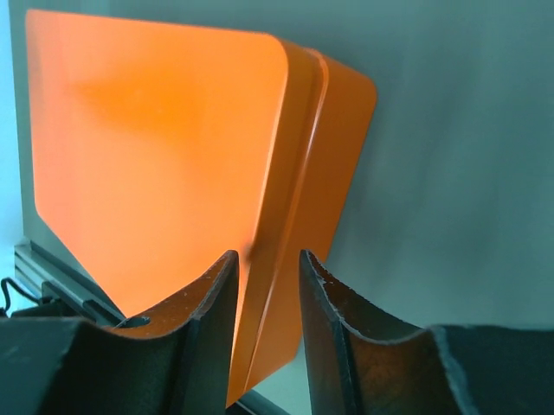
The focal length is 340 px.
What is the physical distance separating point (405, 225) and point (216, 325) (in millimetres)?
125

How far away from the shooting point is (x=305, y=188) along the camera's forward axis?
15.7 centimetres

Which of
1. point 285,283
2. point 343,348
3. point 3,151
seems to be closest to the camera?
point 343,348

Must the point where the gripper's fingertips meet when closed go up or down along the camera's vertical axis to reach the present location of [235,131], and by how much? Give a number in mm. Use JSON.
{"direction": "up", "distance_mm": 54}

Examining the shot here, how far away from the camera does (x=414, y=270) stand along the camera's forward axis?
0.177m

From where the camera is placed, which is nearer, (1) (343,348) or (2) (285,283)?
(1) (343,348)

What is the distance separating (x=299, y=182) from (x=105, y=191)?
0.522 feet

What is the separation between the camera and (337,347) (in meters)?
0.065

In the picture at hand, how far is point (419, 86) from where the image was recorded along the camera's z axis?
0.167m

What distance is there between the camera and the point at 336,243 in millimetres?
206

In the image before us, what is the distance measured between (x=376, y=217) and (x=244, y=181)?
0.082m

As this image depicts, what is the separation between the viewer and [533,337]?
3.3 cm

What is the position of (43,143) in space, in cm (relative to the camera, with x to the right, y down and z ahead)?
(-22.2, -6.3, 31.9)

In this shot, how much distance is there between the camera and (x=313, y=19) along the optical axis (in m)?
0.202

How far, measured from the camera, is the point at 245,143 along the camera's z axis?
143mm

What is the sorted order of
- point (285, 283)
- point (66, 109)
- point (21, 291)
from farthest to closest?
point (21, 291)
point (66, 109)
point (285, 283)

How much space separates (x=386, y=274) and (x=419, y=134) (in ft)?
0.251

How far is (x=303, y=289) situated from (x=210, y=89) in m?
0.097

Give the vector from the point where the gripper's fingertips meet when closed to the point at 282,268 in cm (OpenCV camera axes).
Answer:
(0.7, 0.9, 2.0)

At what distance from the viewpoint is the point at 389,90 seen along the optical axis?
0.177 meters

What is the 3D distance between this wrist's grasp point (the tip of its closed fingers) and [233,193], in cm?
3.2

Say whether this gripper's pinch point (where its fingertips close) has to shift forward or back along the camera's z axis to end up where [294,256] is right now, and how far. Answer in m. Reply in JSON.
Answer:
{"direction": "forward", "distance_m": 0.025}

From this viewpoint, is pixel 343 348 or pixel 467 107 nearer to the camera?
pixel 343 348

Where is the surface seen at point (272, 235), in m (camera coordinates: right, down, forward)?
(-0.002, 0.012, 0.155)

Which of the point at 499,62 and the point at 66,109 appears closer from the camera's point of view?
the point at 499,62

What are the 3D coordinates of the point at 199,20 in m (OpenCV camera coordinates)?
(-0.062, -0.152, 0.269)

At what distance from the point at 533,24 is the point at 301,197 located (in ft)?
0.386
